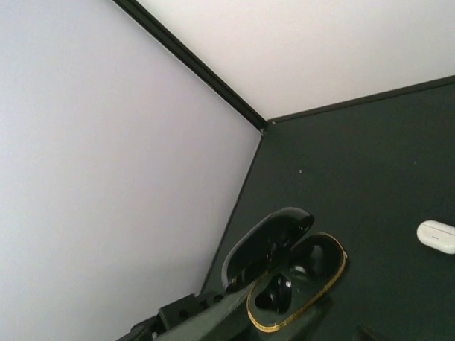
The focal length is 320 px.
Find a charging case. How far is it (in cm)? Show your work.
Pixel: (293, 268)
Endpoints: (249, 231), (313, 302)
Span in pixels = √((313 − 249)² + (302 − 231)²) = 96 px
Actual span ≈ 4.3 cm
Depth = focal length × actual span ÷ span in pixels = 320 × 4.3 ÷ 96 = 14.3 cm
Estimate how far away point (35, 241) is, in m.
0.637
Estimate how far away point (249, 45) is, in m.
0.785
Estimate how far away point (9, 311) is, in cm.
60.3
